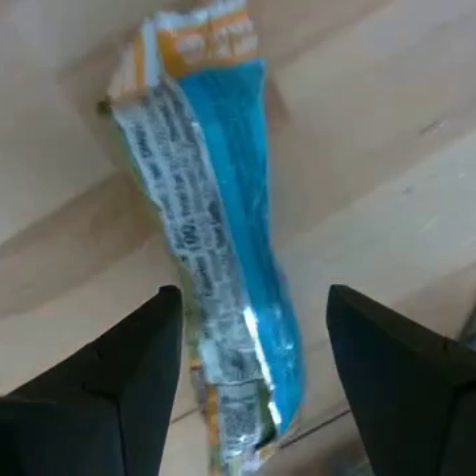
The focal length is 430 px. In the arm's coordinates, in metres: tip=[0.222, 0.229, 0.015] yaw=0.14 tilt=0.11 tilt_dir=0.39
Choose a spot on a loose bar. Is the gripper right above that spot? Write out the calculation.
Loose bar: pixel (224, 245)
Where the gripper would land: (264, 304)
Gap right in the picture ≈ -0.011 m
Gap up in the picture ≈ 0.017 m
Picture right, in the arm's axes = (cos(yaw), sin(yaw)) = (cos(0.14), sin(0.14)) = (0.990, 0.140)
Picture up, in the arm's axes = (-sin(yaw), cos(yaw)) = (-0.140, 0.990)
Move = gap right × picture right + gap up × picture up = -0.011 × (0.990, 0.140) + 0.017 × (-0.140, 0.990) = (-0.013, 0.015) m
New position = tip + move = (0.222, 0.229) + (-0.013, 0.015) = (0.209, 0.244) m
Length of the move = √((-0.013)² + 0.015²) = 0.01985 m
Lined up (within 0.02 m)? 0.01985 < 0.02, so yes
